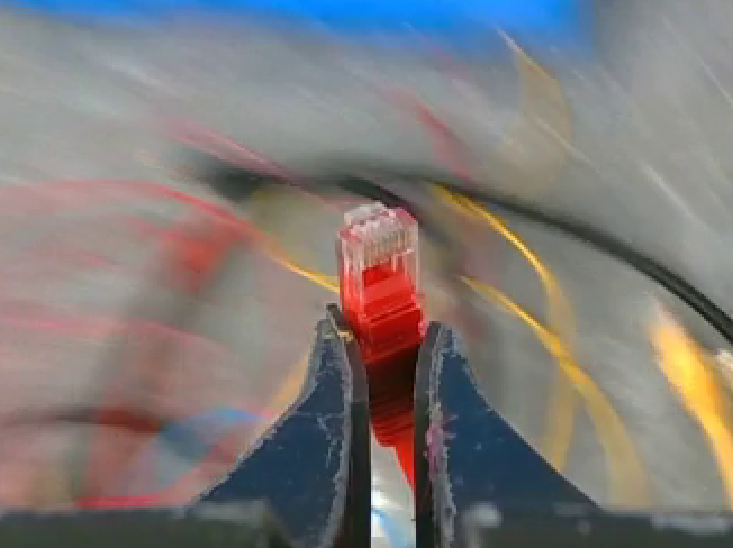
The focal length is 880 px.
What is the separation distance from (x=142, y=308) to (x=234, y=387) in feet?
0.184

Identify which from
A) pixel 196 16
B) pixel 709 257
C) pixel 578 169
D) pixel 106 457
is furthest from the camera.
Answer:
pixel 196 16

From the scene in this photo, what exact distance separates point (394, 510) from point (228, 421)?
28.6 centimetres

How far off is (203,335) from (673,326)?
7.29 inches

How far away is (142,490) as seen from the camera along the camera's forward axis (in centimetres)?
35.8

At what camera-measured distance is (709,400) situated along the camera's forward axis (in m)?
0.303

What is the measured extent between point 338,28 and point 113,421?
0.191m

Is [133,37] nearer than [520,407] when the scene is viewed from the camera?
No

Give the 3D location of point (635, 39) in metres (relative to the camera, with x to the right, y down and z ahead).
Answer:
(0.107, -0.093, 0.339)

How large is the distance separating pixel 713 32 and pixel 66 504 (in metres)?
0.319

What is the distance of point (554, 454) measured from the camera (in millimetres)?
315

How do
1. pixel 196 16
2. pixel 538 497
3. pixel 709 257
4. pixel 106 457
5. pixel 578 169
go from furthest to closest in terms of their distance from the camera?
1. pixel 196 16
2. pixel 106 457
3. pixel 578 169
4. pixel 709 257
5. pixel 538 497

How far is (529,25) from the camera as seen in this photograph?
0.316 metres

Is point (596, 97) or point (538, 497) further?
point (596, 97)

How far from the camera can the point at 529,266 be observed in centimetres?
33.2

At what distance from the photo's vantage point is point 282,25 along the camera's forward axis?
0.389m

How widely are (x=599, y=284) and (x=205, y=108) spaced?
188mm

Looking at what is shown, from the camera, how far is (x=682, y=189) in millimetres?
321

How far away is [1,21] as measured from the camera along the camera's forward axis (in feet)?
1.437

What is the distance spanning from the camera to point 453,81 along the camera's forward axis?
1.175 ft

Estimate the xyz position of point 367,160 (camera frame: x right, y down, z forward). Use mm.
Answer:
(1, -47, 362)

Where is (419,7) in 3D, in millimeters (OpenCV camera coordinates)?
(20, -100, 325)

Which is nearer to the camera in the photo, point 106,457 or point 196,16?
point 106,457
